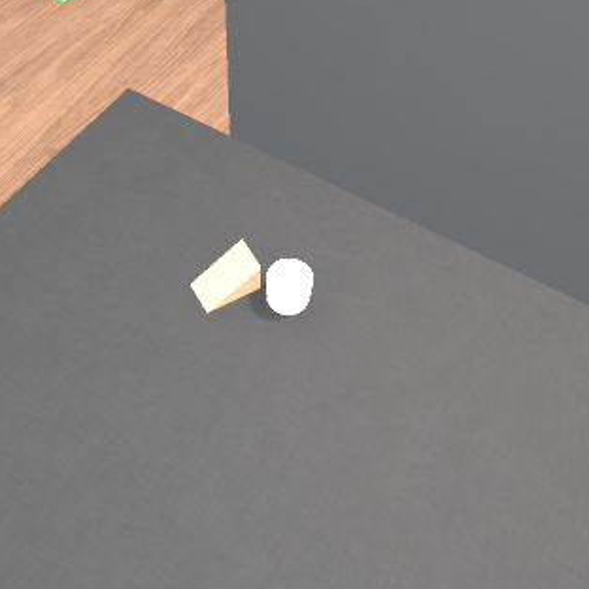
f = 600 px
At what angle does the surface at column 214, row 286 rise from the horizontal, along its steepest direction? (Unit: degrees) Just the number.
33
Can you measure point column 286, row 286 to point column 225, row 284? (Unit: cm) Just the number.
8.2
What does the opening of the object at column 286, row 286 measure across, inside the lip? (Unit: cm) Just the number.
5.2
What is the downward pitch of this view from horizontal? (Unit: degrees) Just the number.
60
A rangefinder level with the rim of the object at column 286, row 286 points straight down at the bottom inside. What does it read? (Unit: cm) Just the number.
4.6
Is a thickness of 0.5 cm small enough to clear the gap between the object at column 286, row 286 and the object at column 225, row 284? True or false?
true
